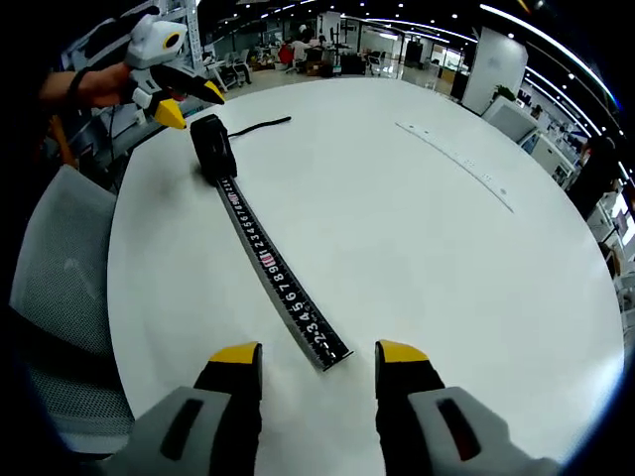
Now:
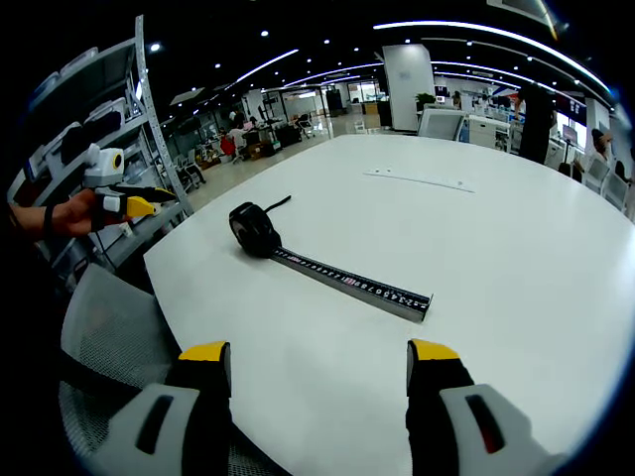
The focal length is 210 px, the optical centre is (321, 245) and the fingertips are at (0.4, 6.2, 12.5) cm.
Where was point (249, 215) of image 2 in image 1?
[211, 129]
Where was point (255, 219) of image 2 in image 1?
[215, 136]
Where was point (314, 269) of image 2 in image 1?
[242, 221]
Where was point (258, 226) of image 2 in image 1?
[216, 145]
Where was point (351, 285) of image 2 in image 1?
[265, 266]
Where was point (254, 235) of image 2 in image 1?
[210, 154]
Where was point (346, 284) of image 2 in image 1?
[261, 261]
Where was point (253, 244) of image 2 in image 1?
[206, 165]
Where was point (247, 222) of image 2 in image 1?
[208, 137]
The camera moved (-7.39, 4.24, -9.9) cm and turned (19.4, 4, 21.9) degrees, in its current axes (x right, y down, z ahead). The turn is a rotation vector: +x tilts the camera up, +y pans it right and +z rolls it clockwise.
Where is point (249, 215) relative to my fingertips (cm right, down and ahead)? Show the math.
In image 1: (211, 129)
Lens distortion: too large to triangulate
Depth: about 31.4 cm
Right of the camera: about -11.2 cm
Down from the camera: about -4.7 cm
Offset = (right, down, depth) - fingertips = (-11.2, -4.7, 31.4) - (0.4, 6.2, 12.5) = (-11.6, -10.9, 18.9) cm
Between the fingers? no
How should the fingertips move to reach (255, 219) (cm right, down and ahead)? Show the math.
In image 1: (215, 136)
Lens distortion: too large to triangulate
Depth: about 31.6 cm
Right of the camera: about -10.3 cm
Down from the camera: about -4.0 cm
Offset = (right, down, depth) - fingertips = (-10.3, -4.0, 31.6) - (0.4, 6.2, 12.5) = (-10.7, -10.2, 19.1) cm
Between the fingers? no
